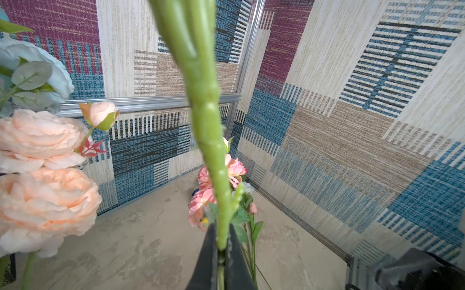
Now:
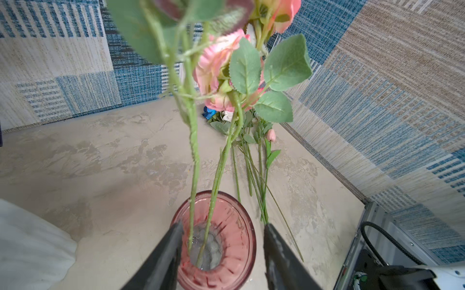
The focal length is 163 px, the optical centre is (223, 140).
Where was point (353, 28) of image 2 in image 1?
[293, 123]
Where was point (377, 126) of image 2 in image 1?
[332, 190]
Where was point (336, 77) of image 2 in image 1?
[292, 154]
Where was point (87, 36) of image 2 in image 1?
[97, 161]
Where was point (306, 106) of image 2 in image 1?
[277, 176]
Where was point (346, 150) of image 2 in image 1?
[317, 211]
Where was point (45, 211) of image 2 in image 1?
out of view
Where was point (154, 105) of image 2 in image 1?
[147, 198]
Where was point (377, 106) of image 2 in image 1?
[326, 174]
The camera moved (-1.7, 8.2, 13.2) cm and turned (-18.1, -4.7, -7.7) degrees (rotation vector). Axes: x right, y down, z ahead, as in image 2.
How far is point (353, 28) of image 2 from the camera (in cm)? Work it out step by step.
Same point in image 1: (293, 123)
Lens distortion: small, but non-square pixels can throw off triangulation
Estimated depth ≈ 48.1 cm
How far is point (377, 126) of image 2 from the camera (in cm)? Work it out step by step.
Same point in image 1: (332, 190)
Lens distortion: small
With the camera's turn undone = (332, 190) rotated by (18.1, 4.7, 7.7) degrees = (341, 153)
Shift in x = 341 - 377 = -36 px
Pixels from centre = 341 - 223 = 118 px
Depth = (focal length × move right - pixels from centre × move ahead) / shift = (163 × (-1.7) - 118 × 13.2) / (-36) = (-277.1 - 1557.6) / (-36) = -1834.7 / (-36) = 51.0 cm
